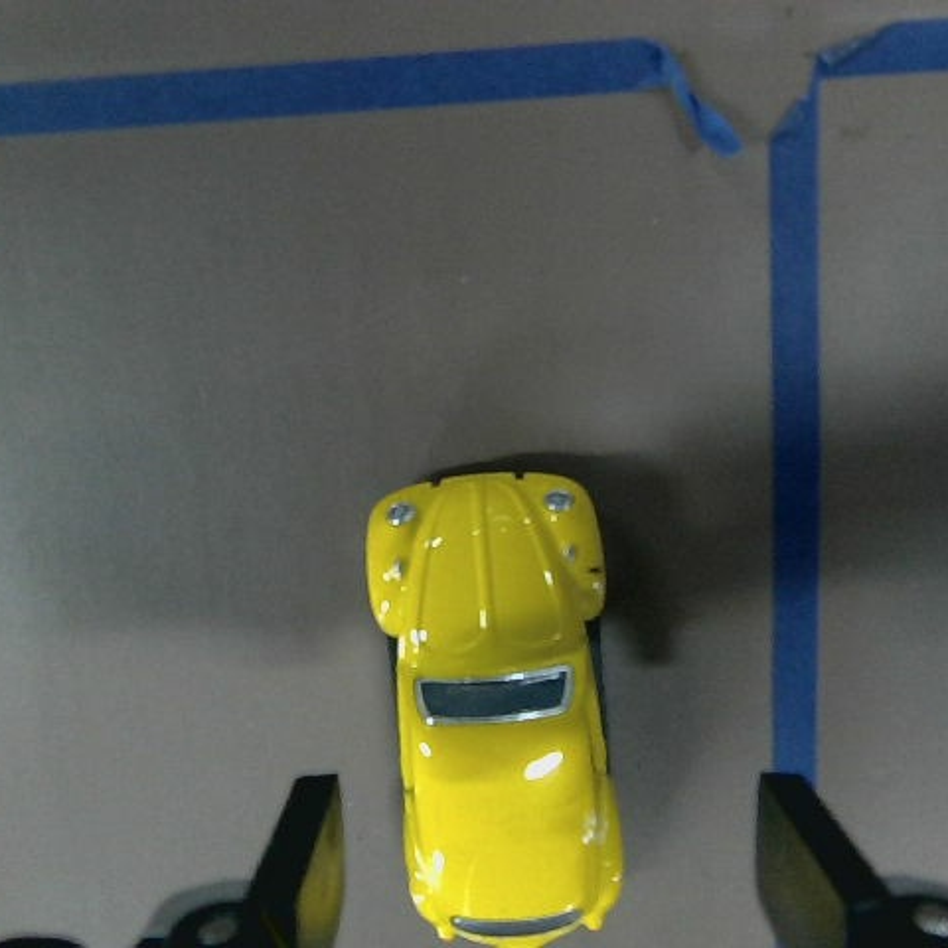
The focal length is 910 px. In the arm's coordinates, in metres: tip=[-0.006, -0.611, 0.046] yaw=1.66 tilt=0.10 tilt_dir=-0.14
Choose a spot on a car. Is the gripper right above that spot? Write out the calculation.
Car: at (486, 581)
Spot straight below the gripper: (550, 757)
Error right in the picture ~ -0.012 m
Error up in the picture ~ 0.033 m
Picture right, in the arm's axes = (cos(yaw), sin(yaw)) = (cos(1.66), sin(1.66)) = (-0.089, 0.996)
Picture up, in the arm's axes = (-sin(yaw), cos(yaw)) = (-0.996, -0.089)
Move = error right * picture right + error up * picture up = -0.012 * (-0.089, 0.996) + 0.033 * (-0.996, -0.089) = (-0.032, -0.015) m
Target = tip + move = (-0.006, -0.611) + (-0.032, -0.015) = (-0.038, -0.626) m
Length of the move = sqrt((-0.032)**2 + (-0.015)**2) = 0.035 m
Lined up (within 0.02 m)? 0.035 >= 0.02, so no
